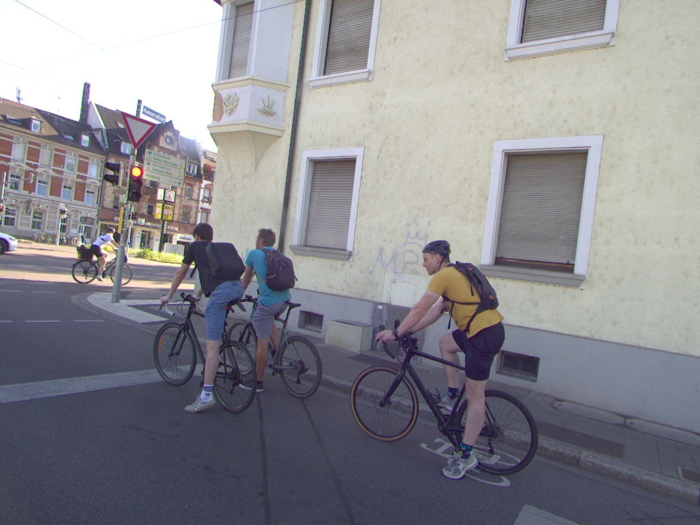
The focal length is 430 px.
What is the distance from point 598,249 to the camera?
5.81m

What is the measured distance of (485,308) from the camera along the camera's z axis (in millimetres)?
3442

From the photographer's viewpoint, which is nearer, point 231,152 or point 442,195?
point 442,195

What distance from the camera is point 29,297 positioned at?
9.87 meters

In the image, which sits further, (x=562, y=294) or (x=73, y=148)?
(x=73, y=148)

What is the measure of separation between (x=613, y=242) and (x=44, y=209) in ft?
199

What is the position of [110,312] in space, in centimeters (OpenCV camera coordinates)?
(-501, 102, 941)

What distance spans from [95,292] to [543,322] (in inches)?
459

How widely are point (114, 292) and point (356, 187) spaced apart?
823 cm

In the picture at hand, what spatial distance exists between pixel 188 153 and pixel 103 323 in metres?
66.3

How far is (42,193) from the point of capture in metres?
54.8

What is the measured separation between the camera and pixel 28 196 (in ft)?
166

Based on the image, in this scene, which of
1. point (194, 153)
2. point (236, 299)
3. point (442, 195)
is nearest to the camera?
point (236, 299)

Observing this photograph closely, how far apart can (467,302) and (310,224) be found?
589 cm

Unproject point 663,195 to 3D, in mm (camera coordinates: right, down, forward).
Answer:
(4111, -842, 5433)

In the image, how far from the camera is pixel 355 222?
26.8 feet

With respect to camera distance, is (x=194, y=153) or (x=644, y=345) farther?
(x=194, y=153)

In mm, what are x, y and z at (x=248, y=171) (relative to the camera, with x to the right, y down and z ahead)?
(-2257, -1961, 9950)

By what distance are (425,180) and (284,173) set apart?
11.0ft

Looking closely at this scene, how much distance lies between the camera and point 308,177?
8979 millimetres

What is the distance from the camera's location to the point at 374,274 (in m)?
7.86

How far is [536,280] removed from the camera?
6.16 metres

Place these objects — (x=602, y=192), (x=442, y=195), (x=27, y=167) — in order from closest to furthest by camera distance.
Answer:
(x=602, y=192) < (x=442, y=195) < (x=27, y=167)
